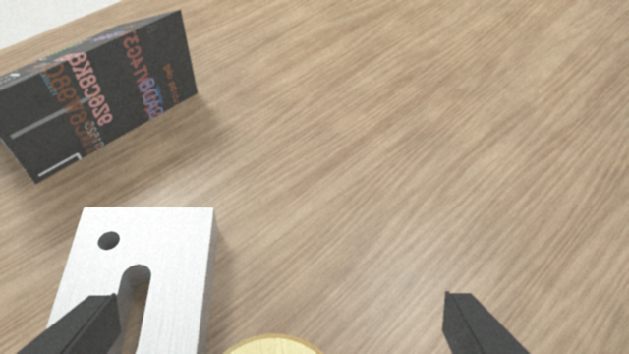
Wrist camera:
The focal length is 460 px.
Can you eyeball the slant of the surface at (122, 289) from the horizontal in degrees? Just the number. 88
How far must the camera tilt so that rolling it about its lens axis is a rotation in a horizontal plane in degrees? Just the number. 37
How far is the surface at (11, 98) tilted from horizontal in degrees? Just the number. 90
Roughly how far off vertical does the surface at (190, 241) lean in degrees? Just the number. 90
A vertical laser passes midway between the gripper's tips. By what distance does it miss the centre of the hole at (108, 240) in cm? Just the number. 15.2
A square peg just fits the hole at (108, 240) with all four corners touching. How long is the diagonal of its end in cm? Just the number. 1.5
